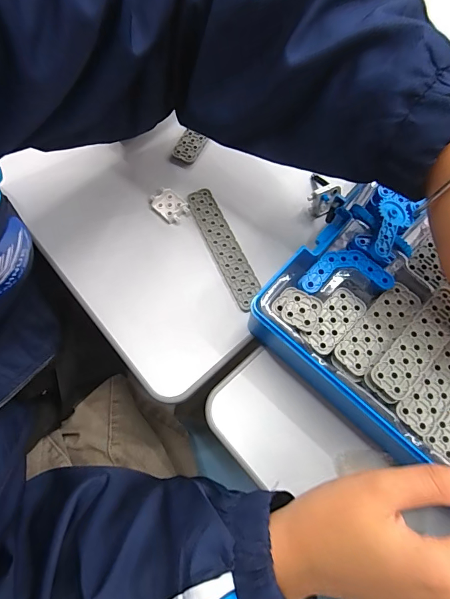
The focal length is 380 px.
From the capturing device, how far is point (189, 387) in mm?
316

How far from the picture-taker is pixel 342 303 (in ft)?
0.912

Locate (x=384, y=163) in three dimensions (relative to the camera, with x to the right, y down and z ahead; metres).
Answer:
(0.093, -0.080, 0.219)

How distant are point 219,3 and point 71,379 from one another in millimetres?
397

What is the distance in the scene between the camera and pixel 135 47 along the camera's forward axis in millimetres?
225

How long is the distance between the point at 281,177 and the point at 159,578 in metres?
0.336

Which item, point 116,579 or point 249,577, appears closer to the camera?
point 249,577

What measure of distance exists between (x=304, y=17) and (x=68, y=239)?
10.36 inches

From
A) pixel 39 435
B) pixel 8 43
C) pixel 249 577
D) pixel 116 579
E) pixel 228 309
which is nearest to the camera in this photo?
pixel 8 43

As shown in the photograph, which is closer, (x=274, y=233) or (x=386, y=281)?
(x=386, y=281)

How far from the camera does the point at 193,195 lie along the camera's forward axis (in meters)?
0.360

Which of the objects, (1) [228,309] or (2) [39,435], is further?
(2) [39,435]

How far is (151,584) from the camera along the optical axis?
0.260 meters

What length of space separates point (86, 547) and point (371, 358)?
0.765ft

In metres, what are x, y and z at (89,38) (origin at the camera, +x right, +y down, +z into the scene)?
(-0.077, -0.148, 0.202)

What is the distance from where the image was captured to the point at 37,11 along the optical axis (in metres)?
0.175

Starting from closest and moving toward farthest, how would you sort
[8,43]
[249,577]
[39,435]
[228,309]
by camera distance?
1. [8,43]
2. [249,577]
3. [228,309]
4. [39,435]

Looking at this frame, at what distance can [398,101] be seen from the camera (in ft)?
0.639

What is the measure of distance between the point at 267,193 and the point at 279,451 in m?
0.229

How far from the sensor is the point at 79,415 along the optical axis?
1.508 ft

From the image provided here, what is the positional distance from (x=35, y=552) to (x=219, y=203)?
31.7cm

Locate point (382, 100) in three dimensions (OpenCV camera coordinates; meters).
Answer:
(0.084, -0.107, 0.197)

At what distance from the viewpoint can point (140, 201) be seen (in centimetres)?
36.4
